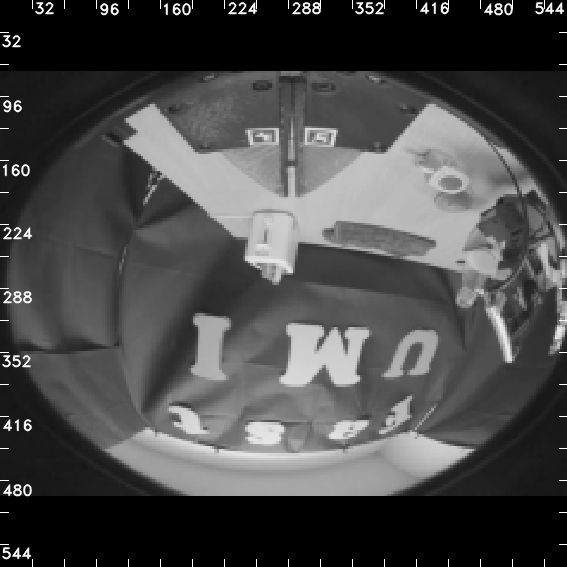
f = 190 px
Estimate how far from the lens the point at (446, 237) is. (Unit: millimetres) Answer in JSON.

{"result_mm": 421}

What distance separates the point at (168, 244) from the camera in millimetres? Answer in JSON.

{"result_mm": 611}

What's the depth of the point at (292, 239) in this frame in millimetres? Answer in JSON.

{"result_mm": 548}

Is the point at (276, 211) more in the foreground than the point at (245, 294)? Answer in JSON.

{"result": true}

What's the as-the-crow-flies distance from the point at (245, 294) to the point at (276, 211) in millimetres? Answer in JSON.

{"result_mm": 361}

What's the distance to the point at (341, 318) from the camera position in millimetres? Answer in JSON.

{"result_mm": 732}

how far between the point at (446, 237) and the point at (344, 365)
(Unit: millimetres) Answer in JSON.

{"result_mm": 695}

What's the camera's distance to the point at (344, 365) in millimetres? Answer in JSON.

{"result_mm": 718}

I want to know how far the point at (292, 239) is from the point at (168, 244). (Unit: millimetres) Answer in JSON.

{"result_mm": 471}

